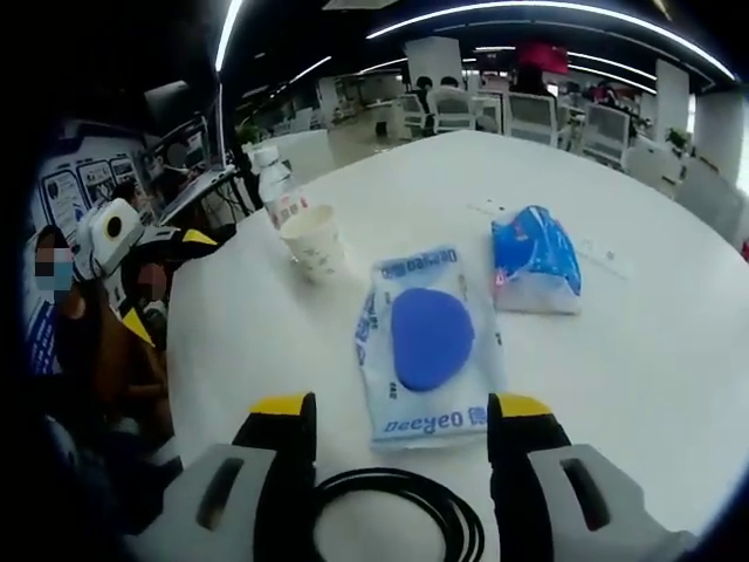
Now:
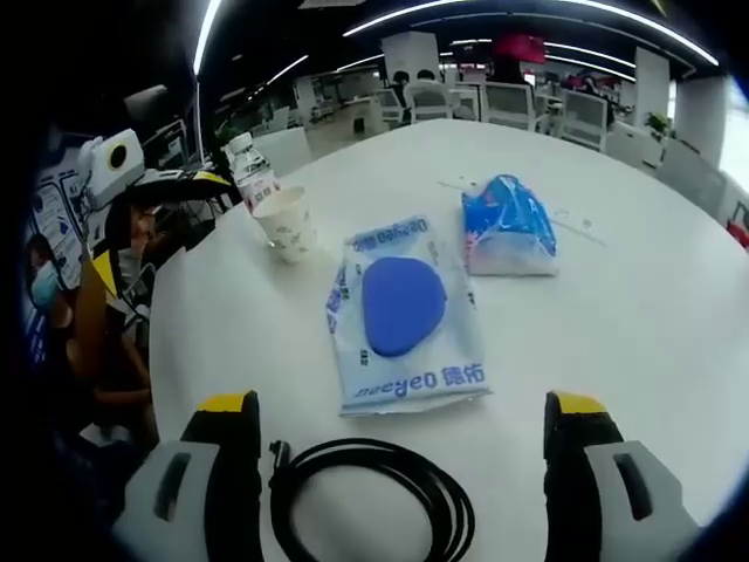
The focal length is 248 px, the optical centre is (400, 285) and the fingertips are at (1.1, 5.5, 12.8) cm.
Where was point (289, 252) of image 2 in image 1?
[316, 273]
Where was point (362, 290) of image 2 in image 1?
[391, 321]
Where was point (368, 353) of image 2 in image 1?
[396, 386]
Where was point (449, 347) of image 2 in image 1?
[476, 386]
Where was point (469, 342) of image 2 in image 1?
[495, 383]
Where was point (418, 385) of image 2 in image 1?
[445, 424]
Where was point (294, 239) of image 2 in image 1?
[321, 261]
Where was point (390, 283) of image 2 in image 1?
[419, 316]
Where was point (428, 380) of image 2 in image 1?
[455, 419]
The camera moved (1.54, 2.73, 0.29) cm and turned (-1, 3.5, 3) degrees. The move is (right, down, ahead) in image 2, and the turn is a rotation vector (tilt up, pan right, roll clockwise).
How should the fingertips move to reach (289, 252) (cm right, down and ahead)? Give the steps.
Same point in image 1: (316, 273)
Lens distortion: too large to triangulate
Depth ≈ 28.6 cm
Right of the camera ≈ -13.9 cm
Down from the camera ≈ -4.1 cm
Offset = (right, down, depth) - fingertips = (-13.9, -4.1, 28.6) - (1.1, 5.5, 12.8) = (-15.0, -9.6, 15.8) cm
Would closing now pinch that exact spot? no
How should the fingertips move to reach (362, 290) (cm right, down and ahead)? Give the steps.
Same point in image 1: (391, 321)
Lens distortion: small
Corrected for the turn = (391, 321) rotated by (1, -3.5, -3) degrees = (378, 318)
Shift in y = 318 - 290 = 28 px
Pixels from centre = 318 - 285 = 33 px
Depth = (focal length × move down - pixels from centre × move ahead) / shift = (248 × 2.73 - 33 × 0.29) / 28 = (677.04 - 9.57) / 28 = 667.47 / 28 = 23.8 cm
Right of the camera = (x - centre x) × depth / focal length = (362 - 400) × 23.8 / 248 = -3.6 cm
Down from the camera = (y - centre y) × depth / focal length = (290 - 285) × 23.8 / 248 = 0.5 cm
Offset = (right, down, depth) - fingertips = (-3.6, 0.5, 23.8) - (1.1, 5.5, 12.8) = (-4.7, -5.0, 11.0) cm
Would closing now pinch that exact spot? no
